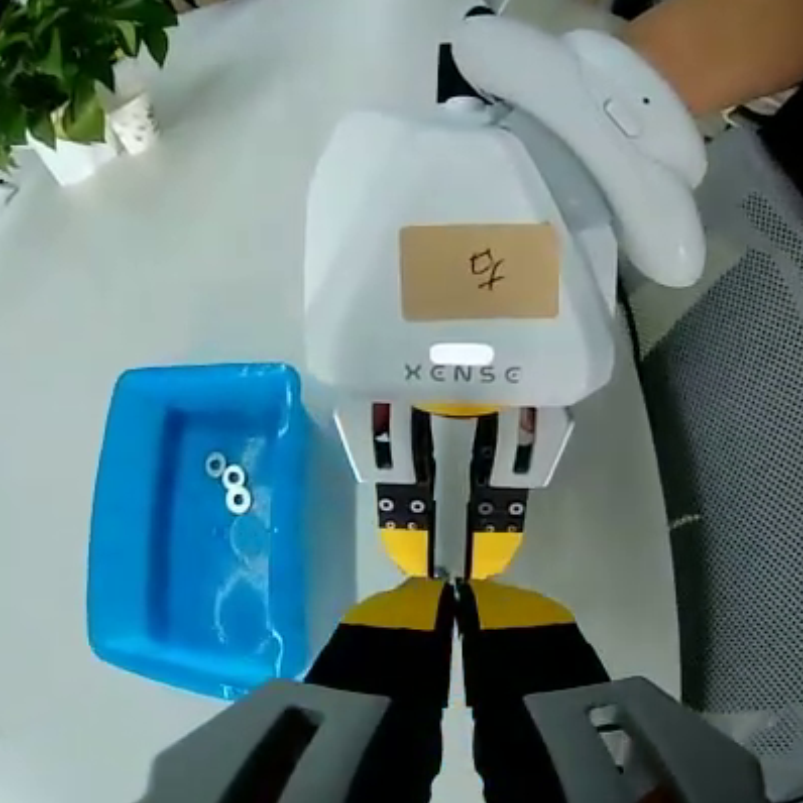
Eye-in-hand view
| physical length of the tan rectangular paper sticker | 2.5 cm |
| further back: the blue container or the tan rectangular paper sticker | The blue container |
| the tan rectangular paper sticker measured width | 1.5 cm |
